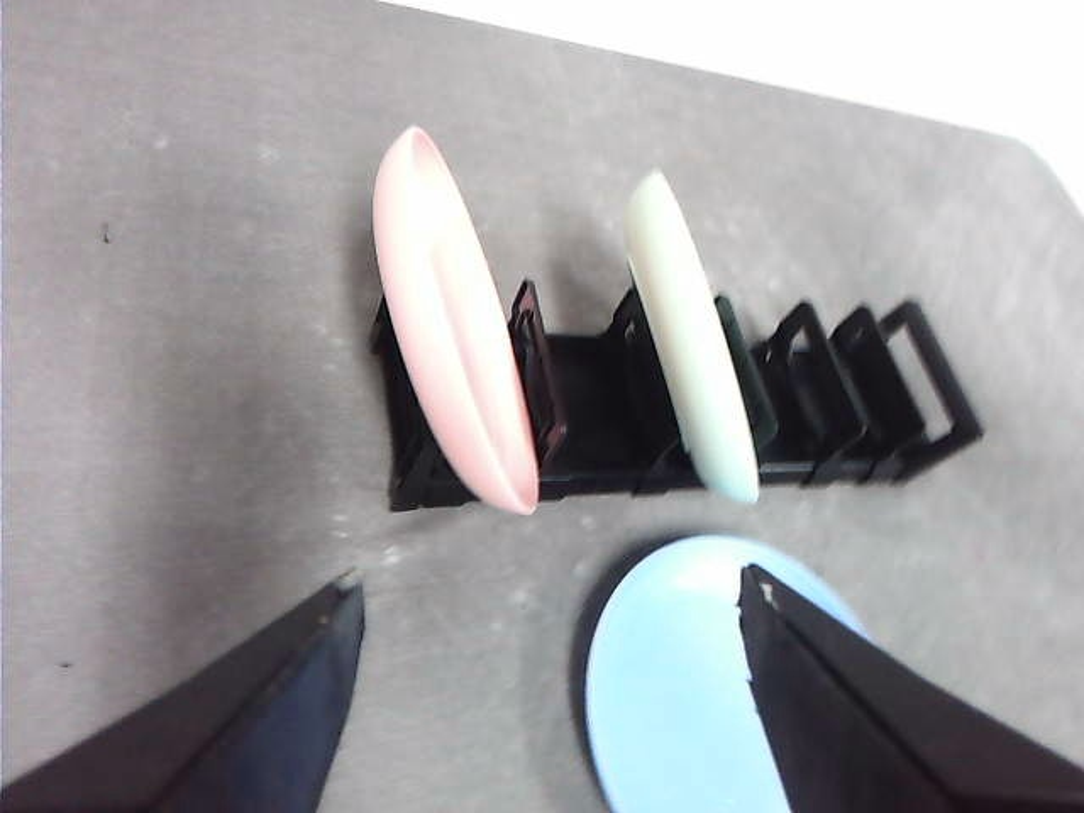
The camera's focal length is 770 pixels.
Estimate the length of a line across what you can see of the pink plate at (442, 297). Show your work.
Physical size ≈ 17.2 cm
Edge pixels: (398, 140), (500, 507)
Size in the image = √((500 − 398)² + (507 − 140)²) = 381 px
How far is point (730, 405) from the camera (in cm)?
36.7
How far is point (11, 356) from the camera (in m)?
0.396
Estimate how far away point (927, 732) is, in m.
0.076
